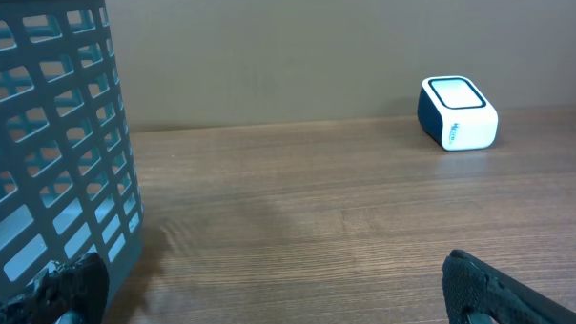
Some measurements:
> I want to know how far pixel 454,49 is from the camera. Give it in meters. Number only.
0.575
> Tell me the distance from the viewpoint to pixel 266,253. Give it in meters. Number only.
0.332
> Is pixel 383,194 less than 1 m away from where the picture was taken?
yes
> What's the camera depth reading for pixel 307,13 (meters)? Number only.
0.530
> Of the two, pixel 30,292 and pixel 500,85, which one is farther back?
pixel 500,85
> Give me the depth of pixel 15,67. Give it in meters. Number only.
0.158
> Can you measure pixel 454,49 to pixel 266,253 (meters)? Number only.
0.514
